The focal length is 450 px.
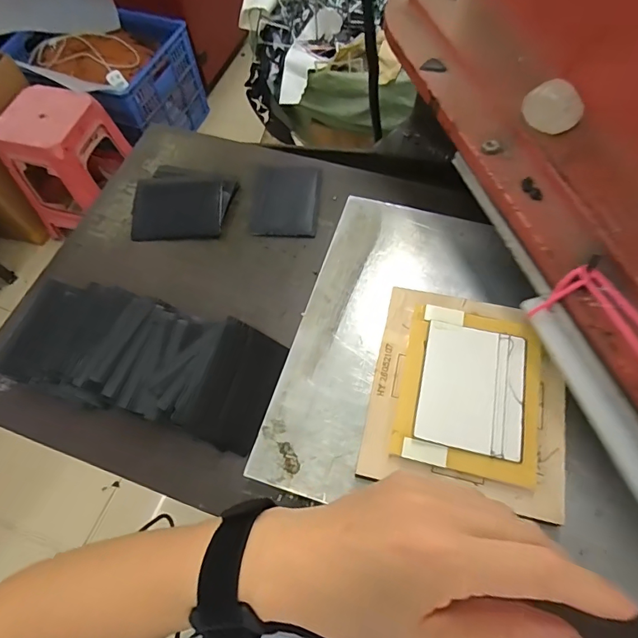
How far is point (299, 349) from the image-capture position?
0.429m

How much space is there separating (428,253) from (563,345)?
0.554 ft

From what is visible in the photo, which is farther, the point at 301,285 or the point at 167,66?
the point at 167,66

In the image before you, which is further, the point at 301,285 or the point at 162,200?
the point at 162,200

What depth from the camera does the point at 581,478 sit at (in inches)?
14.35

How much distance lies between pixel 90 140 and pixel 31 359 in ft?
4.378

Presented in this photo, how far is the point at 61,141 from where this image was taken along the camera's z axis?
1.419 meters

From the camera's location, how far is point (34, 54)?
5.931 feet

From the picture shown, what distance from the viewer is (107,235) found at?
21.39 inches

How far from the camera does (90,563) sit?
0.264 meters

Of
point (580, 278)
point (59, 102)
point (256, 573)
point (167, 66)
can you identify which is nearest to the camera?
point (256, 573)

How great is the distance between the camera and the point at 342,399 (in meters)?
0.407

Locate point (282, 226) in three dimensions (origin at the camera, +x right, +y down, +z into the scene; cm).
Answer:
(-4.2, -10.8, 52.8)

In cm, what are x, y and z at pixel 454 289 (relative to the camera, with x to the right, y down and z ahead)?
(13.7, -3.0, 45.2)

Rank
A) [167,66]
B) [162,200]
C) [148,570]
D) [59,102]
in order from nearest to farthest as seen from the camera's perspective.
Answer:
[148,570]
[162,200]
[59,102]
[167,66]

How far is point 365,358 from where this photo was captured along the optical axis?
16.68 inches

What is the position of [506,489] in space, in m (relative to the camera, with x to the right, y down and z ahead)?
(0.144, 0.132, 0.346)

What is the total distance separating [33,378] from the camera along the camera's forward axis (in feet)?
1.486

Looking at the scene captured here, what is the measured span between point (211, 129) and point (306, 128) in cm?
115.6

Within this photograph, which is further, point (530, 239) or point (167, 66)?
point (167, 66)

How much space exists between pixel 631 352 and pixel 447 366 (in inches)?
5.09

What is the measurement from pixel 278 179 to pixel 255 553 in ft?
1.449

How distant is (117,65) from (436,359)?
194.2cm
